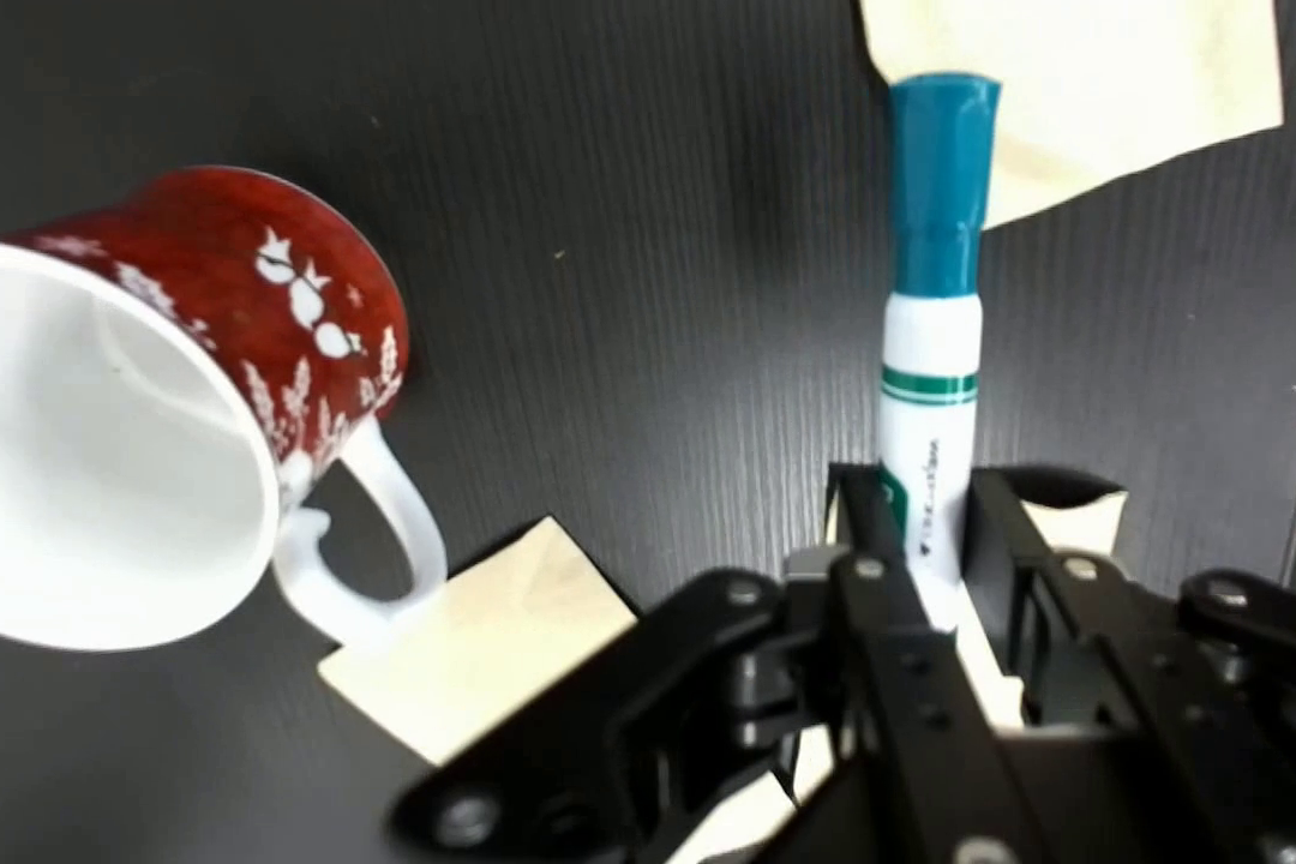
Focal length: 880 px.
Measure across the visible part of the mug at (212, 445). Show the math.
True size ≈ 11.7 cm
Edge pixels: (205, 167), (217, 620)
Size in pixels = sqrt((217 - 205)^2 + (620 - 167)^2) = 453 px
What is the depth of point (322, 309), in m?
0.213
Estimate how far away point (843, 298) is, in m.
0.272
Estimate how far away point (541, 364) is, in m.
0.277
